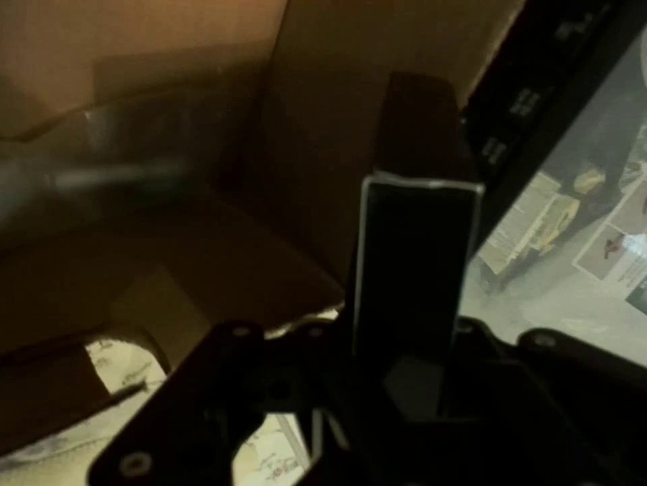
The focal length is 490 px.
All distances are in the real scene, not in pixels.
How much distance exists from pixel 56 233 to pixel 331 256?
0.365ft

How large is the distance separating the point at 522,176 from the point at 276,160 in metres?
0.098

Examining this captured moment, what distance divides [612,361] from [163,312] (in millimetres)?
142

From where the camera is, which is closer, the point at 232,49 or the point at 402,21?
the point at 402,21

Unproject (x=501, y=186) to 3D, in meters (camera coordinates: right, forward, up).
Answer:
(0.067, 0.190, 0.021)

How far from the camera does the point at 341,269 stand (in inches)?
8.08

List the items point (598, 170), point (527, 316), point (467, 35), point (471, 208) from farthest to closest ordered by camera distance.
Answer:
point (527, 316)
point (598, 170)
point (467, 35)
point (471, 208)

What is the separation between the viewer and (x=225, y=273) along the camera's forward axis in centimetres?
20.3

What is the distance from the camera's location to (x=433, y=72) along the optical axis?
0.159m

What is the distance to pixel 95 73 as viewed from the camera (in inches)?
6.49

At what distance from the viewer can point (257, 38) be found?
0.192 meters

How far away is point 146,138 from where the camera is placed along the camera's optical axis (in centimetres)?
19.2

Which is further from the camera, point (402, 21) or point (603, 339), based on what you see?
point (603, 339)

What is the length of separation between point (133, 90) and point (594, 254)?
473 millimetres

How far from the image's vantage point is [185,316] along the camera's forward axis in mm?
183

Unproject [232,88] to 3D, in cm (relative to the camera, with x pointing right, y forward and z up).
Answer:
(-3.7, 20.1, 6.3)

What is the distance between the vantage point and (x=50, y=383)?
0.152m

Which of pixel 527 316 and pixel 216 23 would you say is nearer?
pixel 216 23

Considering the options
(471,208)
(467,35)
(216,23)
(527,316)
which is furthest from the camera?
(527,316)

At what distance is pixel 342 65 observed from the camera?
17.9cm

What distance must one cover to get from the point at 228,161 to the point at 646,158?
445mm

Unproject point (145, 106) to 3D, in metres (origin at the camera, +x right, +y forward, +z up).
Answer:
(-0.067, 0.183, 0.051)

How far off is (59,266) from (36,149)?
4.5 centimetres
